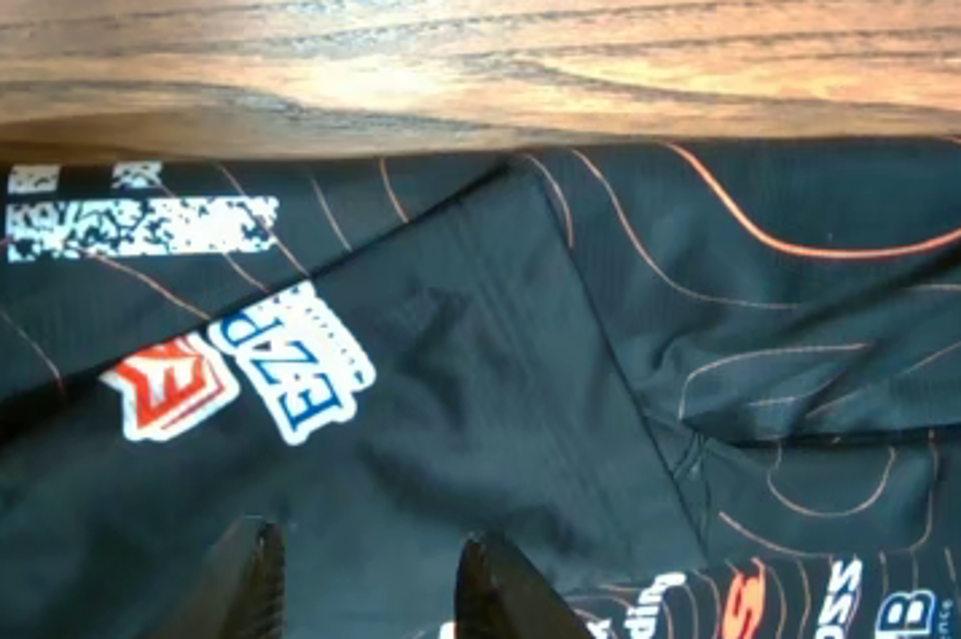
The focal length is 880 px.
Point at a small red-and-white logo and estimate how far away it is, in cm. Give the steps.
Position in the image: (173, 379)
Opposite edges: (125, 410), (223, 360)
Size in pixels = √((223 - 125)² + (410 - 360)²) = 110 px
True size ≈ 2.3 cm
Distance from the camera = focal length × true size / size in pixels = 880 × 2.3 / 110 = 18.4 cm
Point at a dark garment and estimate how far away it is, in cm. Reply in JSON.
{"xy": [806, 377], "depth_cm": 21.5}
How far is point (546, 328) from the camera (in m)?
0.186
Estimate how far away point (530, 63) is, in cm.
19.1
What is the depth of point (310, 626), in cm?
20.1
